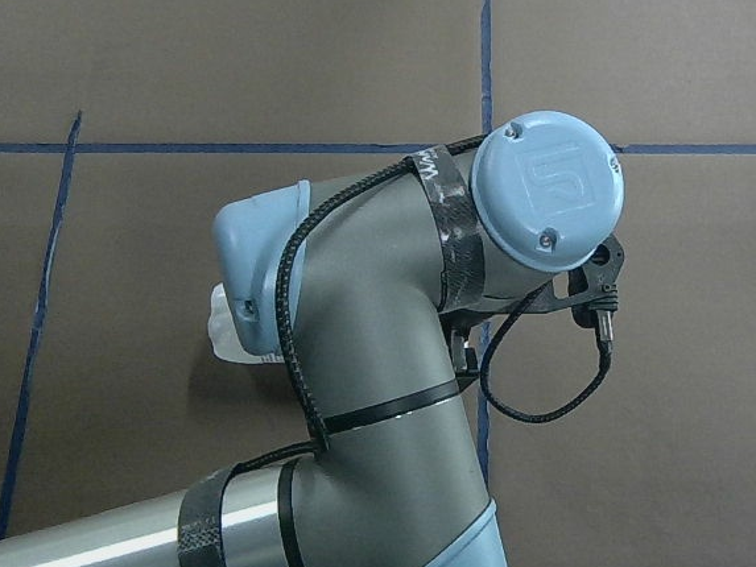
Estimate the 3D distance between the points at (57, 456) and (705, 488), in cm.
55.4
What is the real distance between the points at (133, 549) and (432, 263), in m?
0.189
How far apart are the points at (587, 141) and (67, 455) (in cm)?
58.3
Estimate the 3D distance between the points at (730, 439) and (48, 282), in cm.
63.2
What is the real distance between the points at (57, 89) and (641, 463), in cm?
67.4
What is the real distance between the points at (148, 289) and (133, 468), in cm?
16.1
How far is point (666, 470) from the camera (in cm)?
78.9
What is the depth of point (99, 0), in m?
0.953
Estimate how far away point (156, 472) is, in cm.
78.9
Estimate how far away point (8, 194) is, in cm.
87.6
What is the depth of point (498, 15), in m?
0.948
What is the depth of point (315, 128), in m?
0.902
